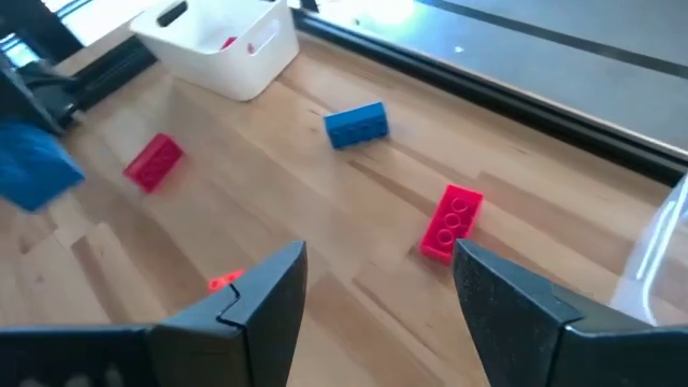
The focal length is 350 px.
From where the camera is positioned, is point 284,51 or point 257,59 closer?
point 257,59

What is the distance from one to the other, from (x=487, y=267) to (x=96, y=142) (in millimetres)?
556

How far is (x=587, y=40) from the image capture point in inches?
64.46

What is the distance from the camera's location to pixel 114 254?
0.364m

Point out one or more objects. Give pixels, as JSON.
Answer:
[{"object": "white bin", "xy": [220, 48]}]

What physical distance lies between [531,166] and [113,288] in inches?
16.72

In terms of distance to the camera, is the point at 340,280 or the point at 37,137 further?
the point at 340,280

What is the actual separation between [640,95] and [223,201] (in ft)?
5.706

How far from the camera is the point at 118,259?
1.177ft

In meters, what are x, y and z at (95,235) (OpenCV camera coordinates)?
(-0.286, 0.046, 0.383)

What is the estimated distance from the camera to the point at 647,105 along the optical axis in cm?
138.0

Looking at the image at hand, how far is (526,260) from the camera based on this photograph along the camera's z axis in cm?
28.3

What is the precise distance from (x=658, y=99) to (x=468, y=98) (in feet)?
4.985

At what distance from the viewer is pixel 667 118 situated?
1.335 m

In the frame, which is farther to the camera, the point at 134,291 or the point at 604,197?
the point at 134,291

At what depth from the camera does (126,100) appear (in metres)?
0.514

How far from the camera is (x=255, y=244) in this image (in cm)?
33.6

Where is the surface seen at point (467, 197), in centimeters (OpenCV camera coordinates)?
(10.0, 0.2, 30.1)
